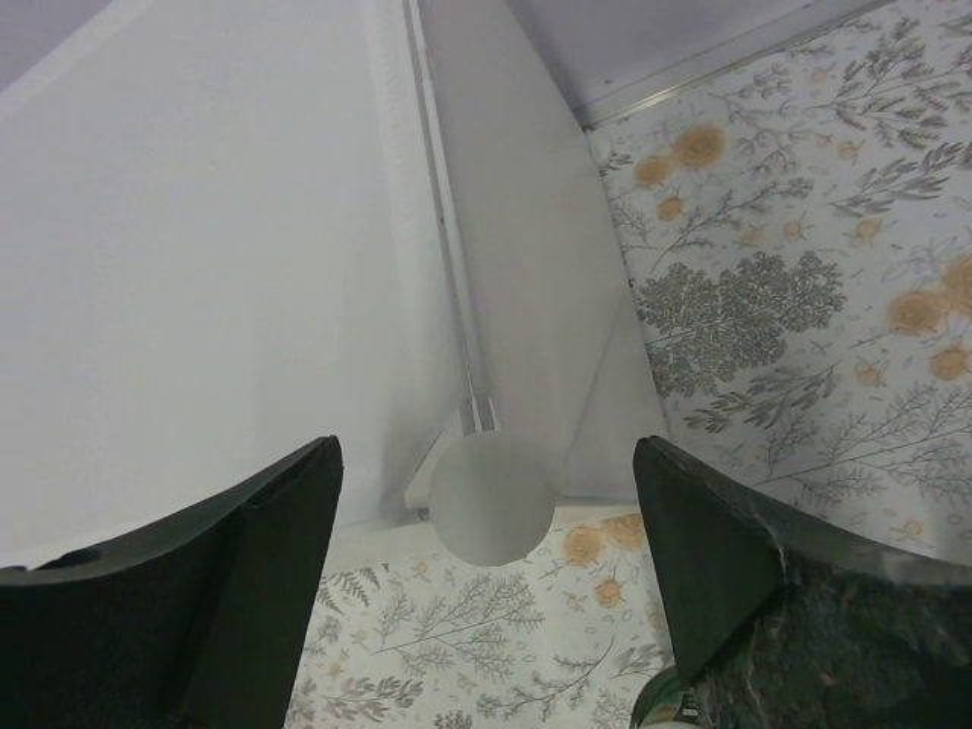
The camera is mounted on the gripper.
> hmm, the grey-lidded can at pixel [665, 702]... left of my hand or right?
right
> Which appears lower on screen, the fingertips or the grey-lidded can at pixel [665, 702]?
the grey-lidded can at pixel [665, 702]
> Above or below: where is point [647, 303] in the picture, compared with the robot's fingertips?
above
